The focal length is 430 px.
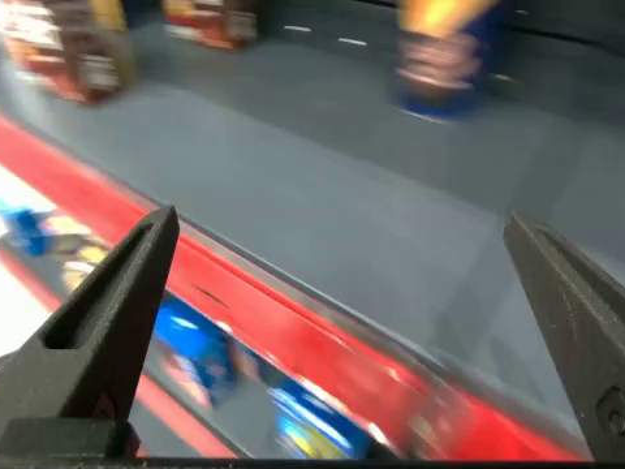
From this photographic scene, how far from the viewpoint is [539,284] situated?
0.343 ft

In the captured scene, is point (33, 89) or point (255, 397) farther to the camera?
point (255, 397)

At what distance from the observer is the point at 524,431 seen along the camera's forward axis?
0.199 meters

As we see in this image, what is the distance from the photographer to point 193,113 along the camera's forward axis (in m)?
0.384

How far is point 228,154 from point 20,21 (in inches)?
8.59

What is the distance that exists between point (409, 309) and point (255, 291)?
92 mm

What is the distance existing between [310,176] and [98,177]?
16.0 centimetres

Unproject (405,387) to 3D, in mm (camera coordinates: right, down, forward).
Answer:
(49, 81, 226)

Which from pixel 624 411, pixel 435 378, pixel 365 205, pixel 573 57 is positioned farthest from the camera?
pixel 573 57

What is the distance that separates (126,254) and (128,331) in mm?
21

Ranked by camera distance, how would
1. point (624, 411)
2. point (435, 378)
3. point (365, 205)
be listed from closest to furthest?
point (624, 411)
point (435, 378)
point (365, 205)

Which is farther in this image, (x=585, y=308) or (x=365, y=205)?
(x=365, y=205)

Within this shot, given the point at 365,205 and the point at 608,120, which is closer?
the point at 365,205

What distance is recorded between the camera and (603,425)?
0.272 feet

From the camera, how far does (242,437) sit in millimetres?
576

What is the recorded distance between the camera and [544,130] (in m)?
0.363

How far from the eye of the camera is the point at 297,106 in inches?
15.52

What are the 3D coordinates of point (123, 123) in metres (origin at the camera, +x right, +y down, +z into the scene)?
(-0.164, -0.097, 0.371)

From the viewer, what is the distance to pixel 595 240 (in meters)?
0.269

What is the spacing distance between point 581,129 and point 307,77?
0.258 metres

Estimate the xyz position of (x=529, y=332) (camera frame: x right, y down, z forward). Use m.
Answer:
(0.112, 0.051, 0.219)

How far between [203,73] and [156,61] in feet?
0.218

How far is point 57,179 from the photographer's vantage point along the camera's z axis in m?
0.354
